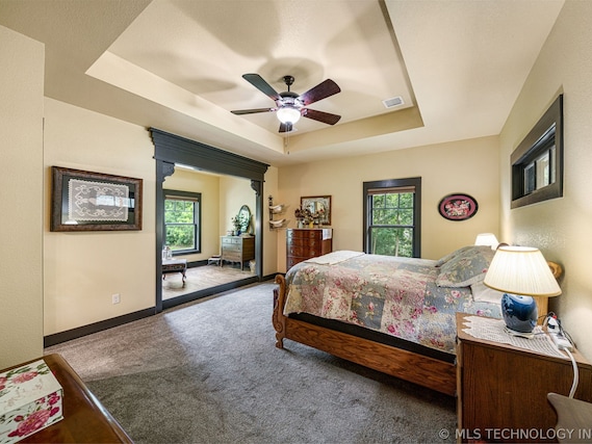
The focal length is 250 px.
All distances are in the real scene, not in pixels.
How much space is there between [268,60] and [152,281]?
3179 millimetres

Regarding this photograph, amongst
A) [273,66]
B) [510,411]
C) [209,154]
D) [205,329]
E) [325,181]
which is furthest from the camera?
[325,181]

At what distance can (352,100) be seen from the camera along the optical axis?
3.13 m

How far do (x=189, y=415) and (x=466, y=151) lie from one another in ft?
15.0

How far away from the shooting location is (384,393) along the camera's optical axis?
1.88 meters

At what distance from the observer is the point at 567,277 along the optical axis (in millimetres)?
1293

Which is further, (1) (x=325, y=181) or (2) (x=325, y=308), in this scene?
(1) (x=325, y=181)

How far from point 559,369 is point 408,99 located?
3010 mm

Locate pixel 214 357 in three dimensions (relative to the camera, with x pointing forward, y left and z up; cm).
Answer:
(244, 78, -132)

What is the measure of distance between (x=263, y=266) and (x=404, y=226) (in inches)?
117

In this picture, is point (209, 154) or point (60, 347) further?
point (209, 154)

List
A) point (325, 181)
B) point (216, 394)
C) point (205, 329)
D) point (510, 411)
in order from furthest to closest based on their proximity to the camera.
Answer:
point (325, 181), point (205, 329), point (216, 394), point (510, 411)

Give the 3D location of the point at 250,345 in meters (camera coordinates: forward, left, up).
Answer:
(2.64, 0.48, -1.32)

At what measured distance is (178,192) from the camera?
6.61 meters

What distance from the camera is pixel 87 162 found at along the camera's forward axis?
296 cm

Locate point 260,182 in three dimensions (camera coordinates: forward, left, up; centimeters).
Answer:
(536, 74, 86)

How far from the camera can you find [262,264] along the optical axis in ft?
17.6

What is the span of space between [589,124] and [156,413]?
120 inches

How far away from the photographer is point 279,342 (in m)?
2.57

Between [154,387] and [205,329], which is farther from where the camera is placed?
[205,329]

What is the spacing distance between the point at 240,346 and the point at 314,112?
266cm

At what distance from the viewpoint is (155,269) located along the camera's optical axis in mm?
3583

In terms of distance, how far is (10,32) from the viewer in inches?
65.9
